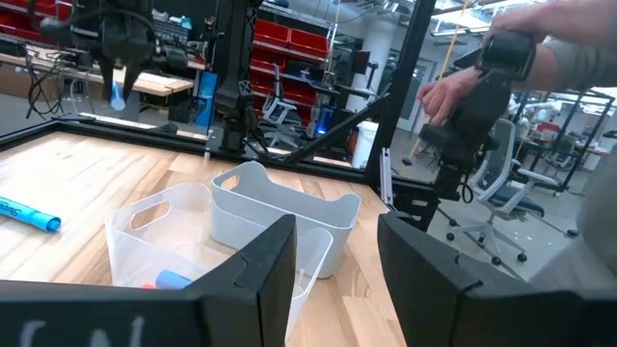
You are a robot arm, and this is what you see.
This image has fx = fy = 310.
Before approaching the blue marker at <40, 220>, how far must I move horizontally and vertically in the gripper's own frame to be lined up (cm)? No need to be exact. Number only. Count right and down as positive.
(-33, 11)
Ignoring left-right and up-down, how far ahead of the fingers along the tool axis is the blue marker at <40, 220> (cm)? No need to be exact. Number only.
22
